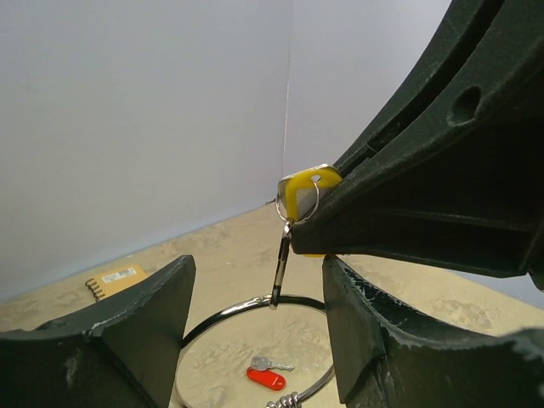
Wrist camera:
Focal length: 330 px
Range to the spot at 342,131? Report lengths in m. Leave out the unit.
0.759
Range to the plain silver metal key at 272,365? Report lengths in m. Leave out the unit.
0.409
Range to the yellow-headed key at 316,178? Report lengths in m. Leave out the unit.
0.115
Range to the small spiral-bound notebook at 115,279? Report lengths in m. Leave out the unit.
0.533
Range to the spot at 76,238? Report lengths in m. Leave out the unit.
0.575
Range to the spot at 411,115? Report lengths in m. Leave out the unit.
0.099
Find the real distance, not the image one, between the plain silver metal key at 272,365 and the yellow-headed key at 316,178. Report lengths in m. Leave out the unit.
0.360
